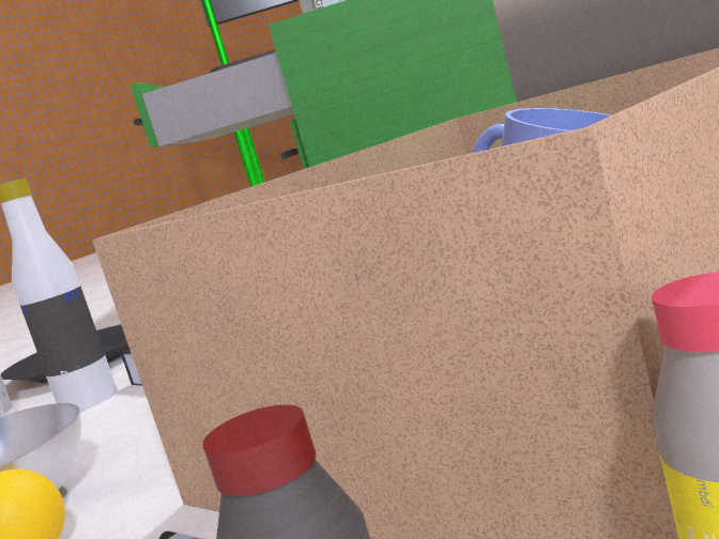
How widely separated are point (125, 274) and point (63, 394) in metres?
0.372

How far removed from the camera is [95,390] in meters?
0.741

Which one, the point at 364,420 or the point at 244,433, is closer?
the point at 244,433

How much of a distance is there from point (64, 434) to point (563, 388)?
14.16 inches

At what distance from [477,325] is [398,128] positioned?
2.651ft

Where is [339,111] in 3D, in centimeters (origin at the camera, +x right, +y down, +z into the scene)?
(-2.8, -21.9, 105.8)

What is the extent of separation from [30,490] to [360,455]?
0.206m

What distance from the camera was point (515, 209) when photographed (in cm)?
25.8

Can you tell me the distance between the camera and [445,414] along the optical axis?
12.06 inches

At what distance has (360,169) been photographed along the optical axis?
1.992 ft

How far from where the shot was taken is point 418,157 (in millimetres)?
667

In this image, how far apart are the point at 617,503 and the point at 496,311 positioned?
7.8cm

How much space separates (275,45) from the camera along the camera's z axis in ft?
3.419

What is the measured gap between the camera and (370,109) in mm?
1057

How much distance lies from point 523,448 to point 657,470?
4.8 cm

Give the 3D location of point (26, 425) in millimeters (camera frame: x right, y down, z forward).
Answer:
(-259, 121, 581)

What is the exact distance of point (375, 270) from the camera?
12.01 inches

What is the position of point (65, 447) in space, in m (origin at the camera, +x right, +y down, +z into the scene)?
(-0.196, 0.119, 0.500)

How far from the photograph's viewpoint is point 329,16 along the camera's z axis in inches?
40.71
